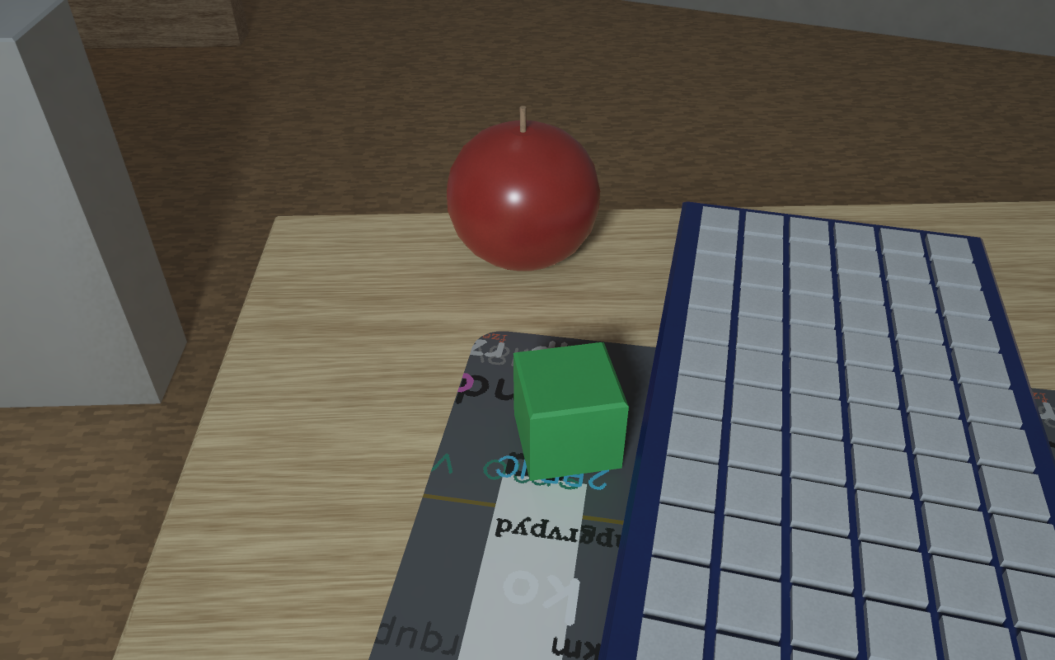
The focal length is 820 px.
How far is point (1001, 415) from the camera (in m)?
0.271
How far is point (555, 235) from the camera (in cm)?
33.0
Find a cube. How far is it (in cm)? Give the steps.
Location: (569, 411)
Edges: (562, 347), (580, 473)
Size in pixels = sqrt((580 - 562)^2 + (473 - 347)^2) = 127 px
Physical size: about 4.2 cm
Depth = focal length * physical size / size in pixels = 820 * 4.2 / 127 = 27.1 cm
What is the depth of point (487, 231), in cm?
33.0
